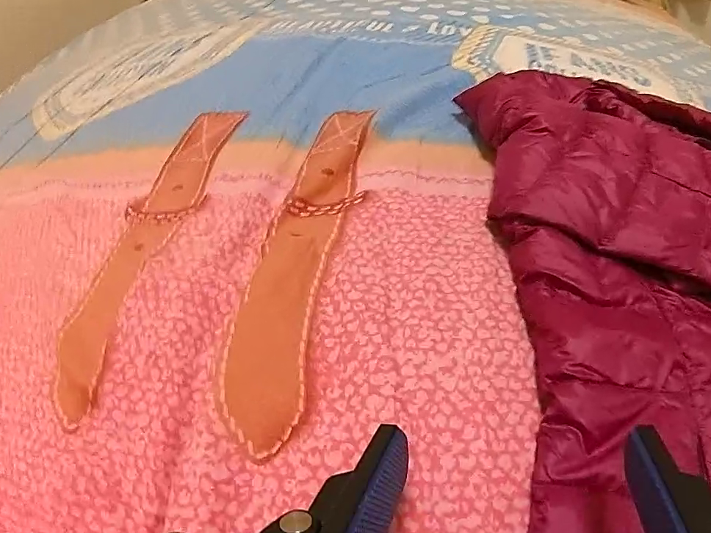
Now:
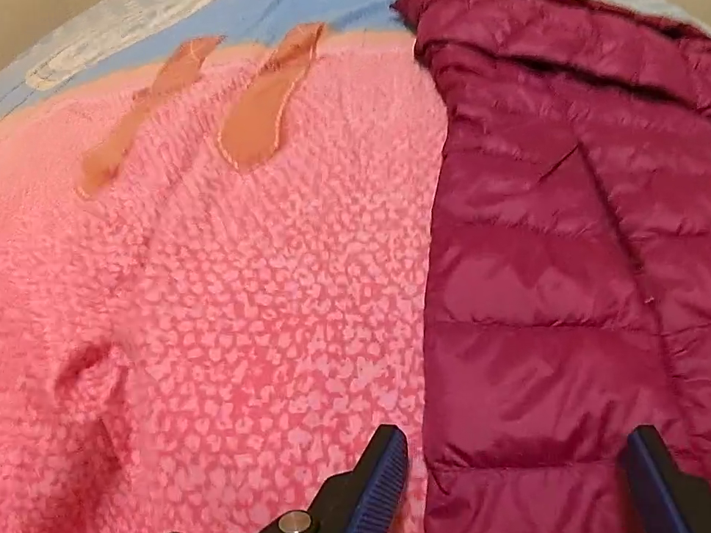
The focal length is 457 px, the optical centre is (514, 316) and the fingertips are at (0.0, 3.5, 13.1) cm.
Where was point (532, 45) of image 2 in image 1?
[643, 232]
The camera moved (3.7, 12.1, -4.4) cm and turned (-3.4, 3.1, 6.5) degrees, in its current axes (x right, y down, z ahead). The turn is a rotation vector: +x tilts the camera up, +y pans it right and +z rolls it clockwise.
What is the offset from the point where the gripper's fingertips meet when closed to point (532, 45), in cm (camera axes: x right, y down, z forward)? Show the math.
Match in image 1: (643, 232)
Lens distortion: too large to triangulate
Depth: about 26.8 cm
Right of the camera: about 1.2 cm
Down from the camera: about -18.3 cm
From the fingertips = (right, down, depth) - fingertips = (1.2, -18.3, 26.8) - (0.0, 3.5, 13.1) = (1.2, -21.8, 13.7) cm
If I closed now, would that point be between the fingertips? no
